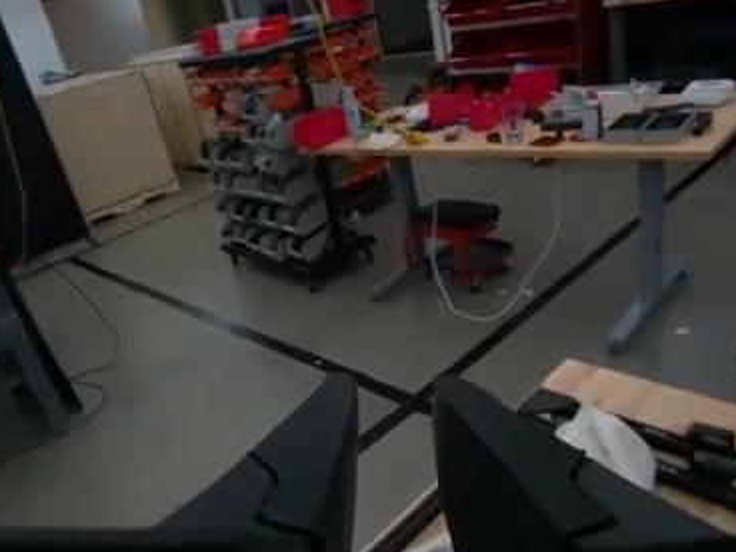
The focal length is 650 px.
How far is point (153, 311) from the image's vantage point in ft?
12.516

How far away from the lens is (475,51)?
5.815m

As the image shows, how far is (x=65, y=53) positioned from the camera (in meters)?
5.636

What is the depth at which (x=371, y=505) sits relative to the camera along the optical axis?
206.9 cm

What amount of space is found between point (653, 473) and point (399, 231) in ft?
11.478

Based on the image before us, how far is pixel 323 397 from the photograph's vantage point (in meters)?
0.092

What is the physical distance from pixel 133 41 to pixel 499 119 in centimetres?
453.5

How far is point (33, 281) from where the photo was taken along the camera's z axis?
4.716m

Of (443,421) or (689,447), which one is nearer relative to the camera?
(443,421)

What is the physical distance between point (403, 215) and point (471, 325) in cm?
82.8

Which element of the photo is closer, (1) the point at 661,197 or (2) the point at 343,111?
(1) the point at 661,197

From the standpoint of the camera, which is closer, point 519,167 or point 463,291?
point 463,291

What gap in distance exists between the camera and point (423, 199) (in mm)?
4421

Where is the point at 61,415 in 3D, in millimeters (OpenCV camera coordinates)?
(-1363, 617, 2794)

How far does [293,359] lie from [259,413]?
404mm

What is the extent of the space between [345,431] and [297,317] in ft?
10.981

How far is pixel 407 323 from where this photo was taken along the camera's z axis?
3144 millimetres

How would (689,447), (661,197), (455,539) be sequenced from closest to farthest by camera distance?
(455,539) → (689,447) → (661,197)

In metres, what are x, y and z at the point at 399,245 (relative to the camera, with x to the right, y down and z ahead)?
(0.188, -0.189, 4.043)

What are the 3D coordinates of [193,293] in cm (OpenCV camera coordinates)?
(-107.2, 10.6, 392.4)

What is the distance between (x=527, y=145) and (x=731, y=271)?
4.097ft

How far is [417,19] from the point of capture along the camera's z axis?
6.451 m

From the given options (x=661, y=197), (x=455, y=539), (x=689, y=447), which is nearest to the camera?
(x=455, y=539)
